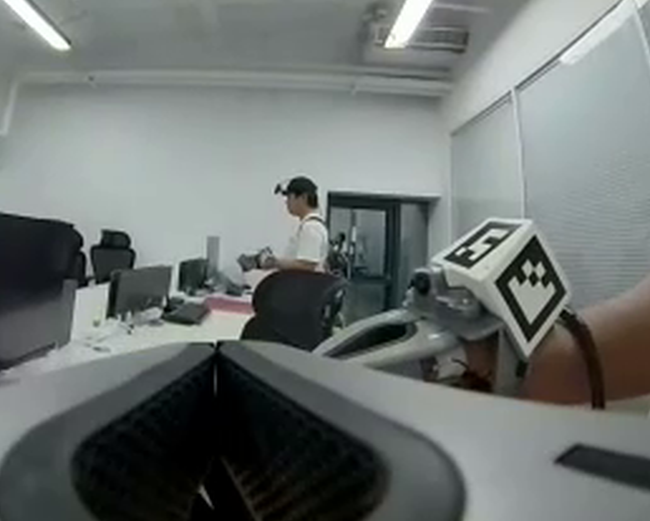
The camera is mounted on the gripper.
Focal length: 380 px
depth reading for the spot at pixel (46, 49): 3.3 m
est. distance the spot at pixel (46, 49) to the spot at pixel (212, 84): 2.3 m
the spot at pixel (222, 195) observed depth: 3.7 m
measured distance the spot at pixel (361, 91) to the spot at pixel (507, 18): 1.7 m
